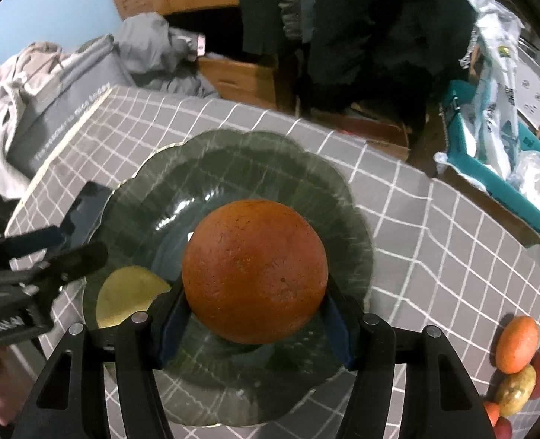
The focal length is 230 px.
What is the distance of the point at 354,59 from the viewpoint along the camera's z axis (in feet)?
1.062

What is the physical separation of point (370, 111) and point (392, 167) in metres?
0.528

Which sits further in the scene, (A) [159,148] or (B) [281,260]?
(A) [159,148]

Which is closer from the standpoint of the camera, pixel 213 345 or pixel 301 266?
pixel 301 266

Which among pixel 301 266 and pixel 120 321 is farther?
pixel 120 321

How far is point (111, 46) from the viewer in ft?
0.950

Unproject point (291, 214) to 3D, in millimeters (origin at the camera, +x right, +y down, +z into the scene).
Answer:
(9, -2, 97)

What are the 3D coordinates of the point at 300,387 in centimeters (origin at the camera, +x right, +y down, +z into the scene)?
(2.5, 12.4, 13.6)

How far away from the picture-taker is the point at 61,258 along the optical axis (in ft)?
0.275

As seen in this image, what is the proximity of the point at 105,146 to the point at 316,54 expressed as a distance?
0.399 metres

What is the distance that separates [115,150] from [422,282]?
0.416 m

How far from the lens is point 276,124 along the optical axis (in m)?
0.245

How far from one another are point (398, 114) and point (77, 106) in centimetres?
86.2

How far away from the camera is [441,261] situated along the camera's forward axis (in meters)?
0.165

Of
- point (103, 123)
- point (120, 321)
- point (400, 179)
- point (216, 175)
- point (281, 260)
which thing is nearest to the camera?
point (281, 260)

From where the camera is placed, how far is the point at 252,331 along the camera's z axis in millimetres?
83

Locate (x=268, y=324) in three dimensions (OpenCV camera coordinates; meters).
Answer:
(0.000, 0.041, 0.083)

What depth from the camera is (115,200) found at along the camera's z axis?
0.651 feet

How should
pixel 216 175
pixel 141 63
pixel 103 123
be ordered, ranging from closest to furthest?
pixel 216 175 → pixel 103 123 → pixel 141 63

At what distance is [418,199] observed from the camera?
185mm

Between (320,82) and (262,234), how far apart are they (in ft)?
1.342

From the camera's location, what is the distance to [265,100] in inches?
26.76

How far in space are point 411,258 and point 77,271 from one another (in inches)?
9.19
